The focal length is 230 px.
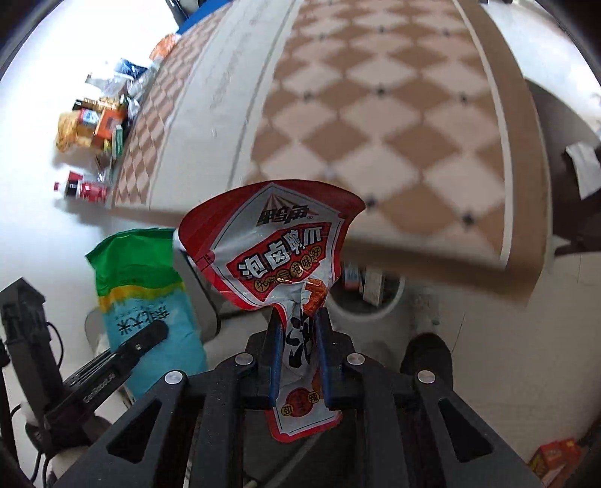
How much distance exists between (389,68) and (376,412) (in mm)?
262

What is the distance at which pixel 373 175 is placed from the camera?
0.175 m

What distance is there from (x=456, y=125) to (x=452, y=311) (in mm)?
804

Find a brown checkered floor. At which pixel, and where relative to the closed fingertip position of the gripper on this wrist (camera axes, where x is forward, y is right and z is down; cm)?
(394, 124), offset (3.6, 8.0, -14.6)

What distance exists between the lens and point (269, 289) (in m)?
0.102

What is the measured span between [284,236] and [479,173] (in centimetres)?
15.8

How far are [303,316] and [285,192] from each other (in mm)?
54

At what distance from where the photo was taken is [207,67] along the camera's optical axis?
310mm

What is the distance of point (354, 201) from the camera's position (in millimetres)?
108

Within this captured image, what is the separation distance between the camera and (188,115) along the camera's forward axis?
1.030 feet

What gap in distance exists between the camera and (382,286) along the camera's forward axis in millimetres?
704

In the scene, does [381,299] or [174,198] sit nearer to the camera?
[174,198]

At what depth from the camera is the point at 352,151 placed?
183 mm

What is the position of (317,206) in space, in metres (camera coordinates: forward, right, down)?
(0.102, 0.008, -0.021)

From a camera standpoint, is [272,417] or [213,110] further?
[213,110]

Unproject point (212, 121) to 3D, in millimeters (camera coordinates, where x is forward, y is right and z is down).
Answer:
(278, -124, -187)

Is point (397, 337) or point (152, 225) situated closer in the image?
point (152, 225)

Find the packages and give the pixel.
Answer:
(98, 124)

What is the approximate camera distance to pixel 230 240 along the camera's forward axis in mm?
96
